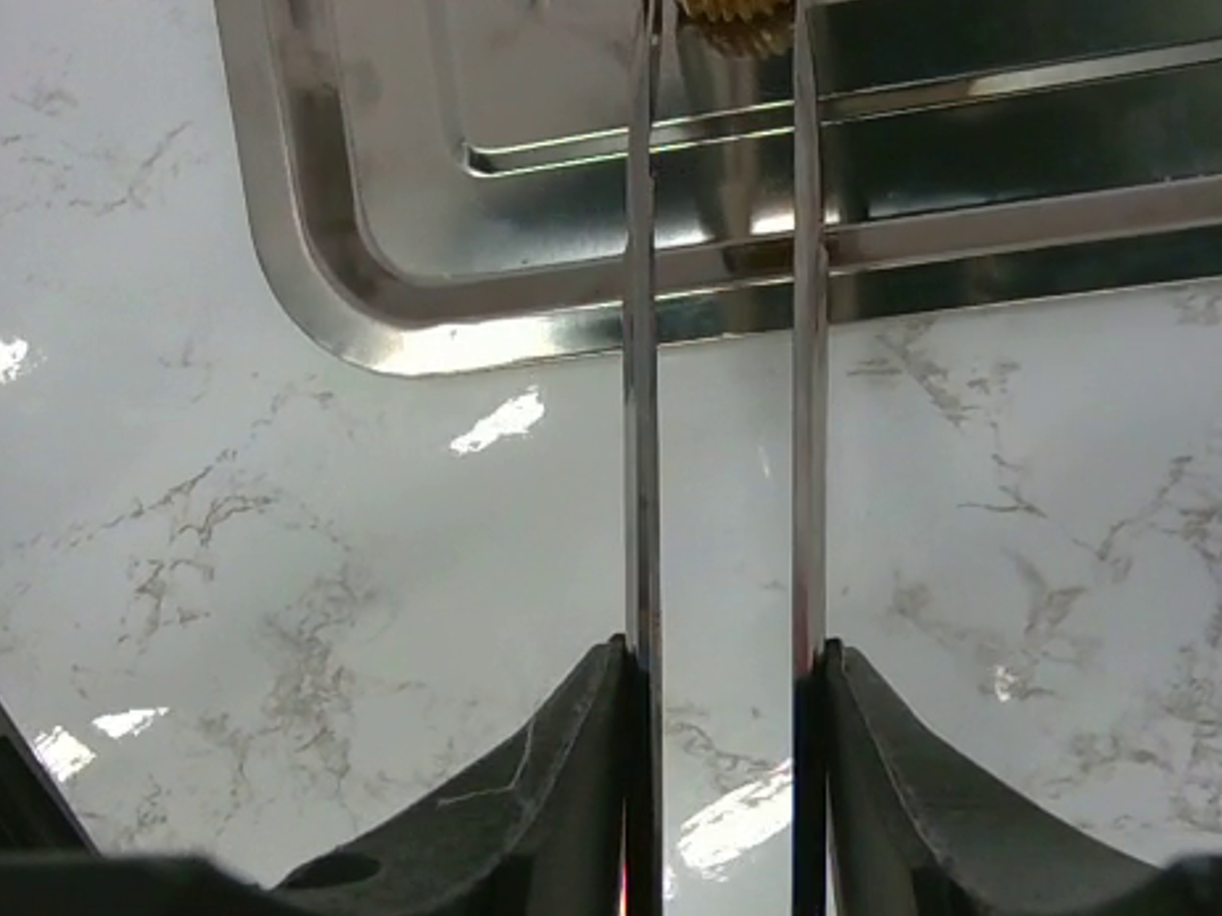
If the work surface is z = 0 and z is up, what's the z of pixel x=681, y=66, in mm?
0 mm

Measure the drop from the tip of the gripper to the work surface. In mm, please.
72 mm

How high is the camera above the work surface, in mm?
214 mm

